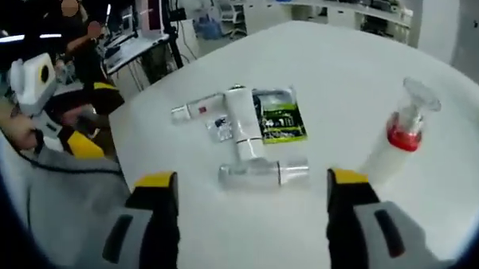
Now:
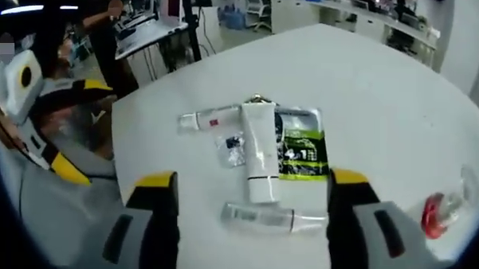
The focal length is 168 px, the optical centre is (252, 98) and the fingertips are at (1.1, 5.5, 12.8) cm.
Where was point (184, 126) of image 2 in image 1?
[177, 118]
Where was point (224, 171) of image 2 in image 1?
[216, 146]
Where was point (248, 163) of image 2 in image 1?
[235, 133]
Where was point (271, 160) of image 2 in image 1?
[252, 127]
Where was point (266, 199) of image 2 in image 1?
[251, 156]
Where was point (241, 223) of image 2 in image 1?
[234, 178]
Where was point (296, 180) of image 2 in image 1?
[278, 142]
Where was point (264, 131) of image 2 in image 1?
[245, 107]
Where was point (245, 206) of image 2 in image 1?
[236, 166]
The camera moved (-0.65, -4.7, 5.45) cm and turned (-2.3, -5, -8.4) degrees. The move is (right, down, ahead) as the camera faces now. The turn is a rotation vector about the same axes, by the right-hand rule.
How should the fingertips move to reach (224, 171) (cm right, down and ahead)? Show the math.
Same point in image 1: (216, 146)
Lens distortion: too large to triangulate
Depth ≈ 23.3 cm
Right of the camera ≈ -4.2 cm
Down from the camera ≈ 11.1 cm
From the fingertips = (right, down, depth) - fingertips = (-4.2, 11.1, 23.3) - (1.1, 5.5, 12.8) = (-5.3, 5.6, 10.5) cm
Between the fingers? no
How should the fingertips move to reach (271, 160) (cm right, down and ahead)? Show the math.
Same point in image 1: (252, 127)
Lens distortion: too large to triangulate
Depth ≈ 21.5 cm
Right of the camera ≈ 2.6 cm
Down from the camera ≈ 8.4 cm
From the fingertips = (right, down, depth) - fingertips = (2.6, 8.4, 21.5) - (1.1, 5.5, 12.8) = (1.5, 2.9, 8.7) cm
Between the fingers? no
